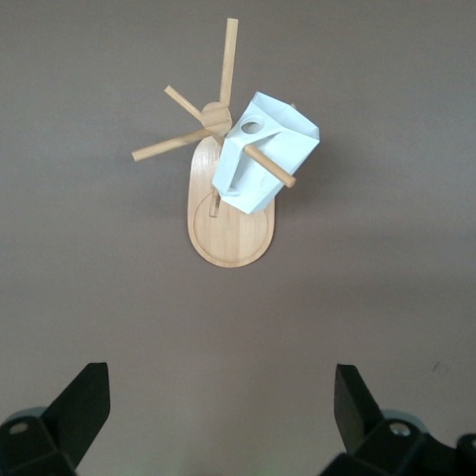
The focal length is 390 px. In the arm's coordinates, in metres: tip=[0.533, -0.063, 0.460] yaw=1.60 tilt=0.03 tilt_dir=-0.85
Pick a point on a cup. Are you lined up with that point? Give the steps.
Cup: at (272, 150)
Where the gripper would land: (246, 251)
Gap right in the image ~ 0.033 m
Gap up in the image ~ 0.127 m
Image right, in the arm's axes = (cos(yaw), sin(yaw)) = (cos(1.60), sin(1.60)) = (-0.029, 1.000)
Image up, in the arm's axes = (-sin(yaw), cos(yaw)) = (-1.000, -0.029)
Move = gap right * image right + gap up * image up = 0.033 * (-0.029, 1.000) + 0.127 * (-1.000, -0.029) = (-0.128, 0.029) m
New position = tip + move = (0.533, -0.063) + (-0.128, 0.029) = (0.405, -0.034) m
Distance to move = sqrt((-0.128)**2 + 0.029**2) = 0.131 m
Lined up (within 0.02 m)? 0.131 >= 0.02, so no
